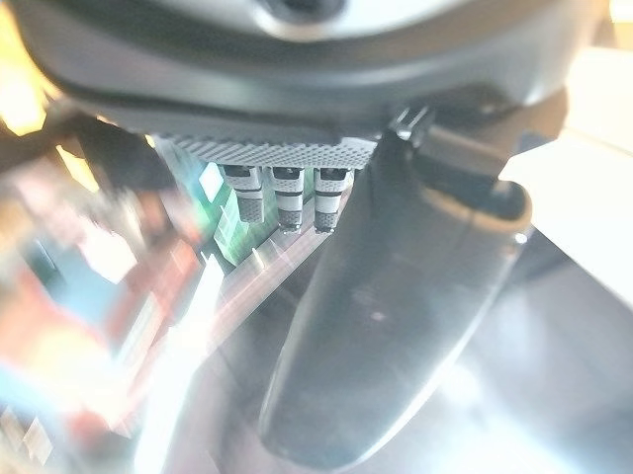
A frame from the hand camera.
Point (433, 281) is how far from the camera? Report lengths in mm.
62 mm.
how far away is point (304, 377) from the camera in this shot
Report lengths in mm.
81 mm.
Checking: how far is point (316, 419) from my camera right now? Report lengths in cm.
8.5 cm.
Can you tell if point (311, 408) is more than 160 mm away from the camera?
No.
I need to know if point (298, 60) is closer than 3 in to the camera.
Yes.
